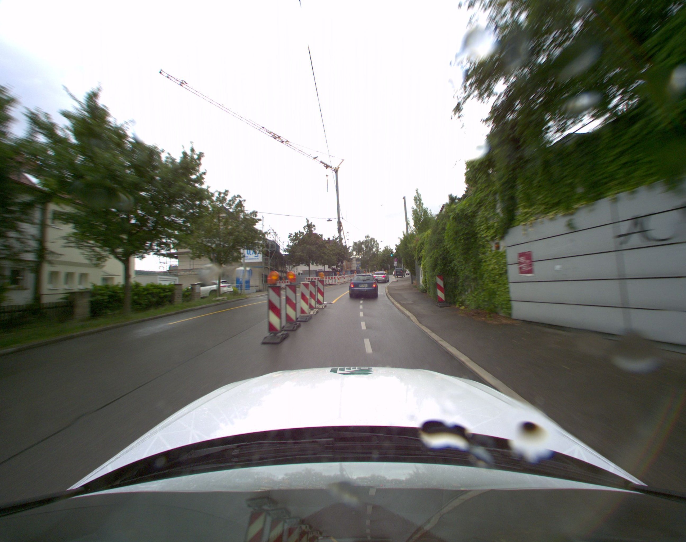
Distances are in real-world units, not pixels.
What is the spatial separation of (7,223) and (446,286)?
13.8 m

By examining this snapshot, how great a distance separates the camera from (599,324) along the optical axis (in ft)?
15.3

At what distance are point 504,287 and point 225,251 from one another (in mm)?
15130

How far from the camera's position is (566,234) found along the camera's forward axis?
5.22 meters

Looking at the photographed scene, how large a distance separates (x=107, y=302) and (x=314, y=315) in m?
10.8

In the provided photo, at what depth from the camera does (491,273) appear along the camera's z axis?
752 centimetres

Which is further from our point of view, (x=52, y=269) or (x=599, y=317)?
(x=52, y=269)

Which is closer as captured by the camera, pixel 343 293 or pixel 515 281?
pixel 515 281

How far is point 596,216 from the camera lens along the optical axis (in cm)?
463

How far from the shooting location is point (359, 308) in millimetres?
10897

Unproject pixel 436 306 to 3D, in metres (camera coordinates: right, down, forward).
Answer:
(3.47, 1.44, 10.00)

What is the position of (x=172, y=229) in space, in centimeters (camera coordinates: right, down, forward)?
(-790, -177, 1159)

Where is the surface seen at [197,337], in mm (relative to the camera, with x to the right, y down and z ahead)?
(-3707, 1659, 6306)

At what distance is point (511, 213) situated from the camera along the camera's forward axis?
6.73 m

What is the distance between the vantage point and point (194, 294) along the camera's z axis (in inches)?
731

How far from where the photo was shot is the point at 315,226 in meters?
33.9

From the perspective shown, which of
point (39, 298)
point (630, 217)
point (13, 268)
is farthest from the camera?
point (39, 298)

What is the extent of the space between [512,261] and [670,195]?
10.5 ft

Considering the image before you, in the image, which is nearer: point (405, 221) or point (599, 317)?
point (599, 317)

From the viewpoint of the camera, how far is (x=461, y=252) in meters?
8.51

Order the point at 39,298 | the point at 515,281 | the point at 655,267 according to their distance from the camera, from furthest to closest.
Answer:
the point at 39,298
the point at 515,281
the point at 655,267

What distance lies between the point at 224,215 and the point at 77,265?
23.9 feet

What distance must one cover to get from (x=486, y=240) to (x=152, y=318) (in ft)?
38.9
